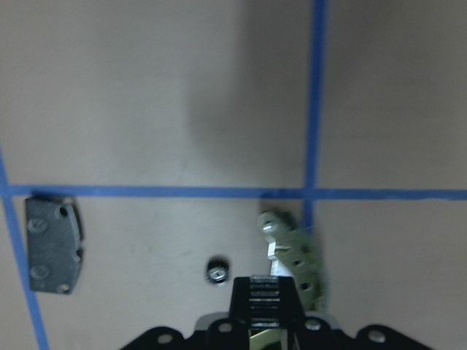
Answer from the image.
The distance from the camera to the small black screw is 28.1 cm.
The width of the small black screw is 1.8 cm.
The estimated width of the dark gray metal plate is 4.1 cm.
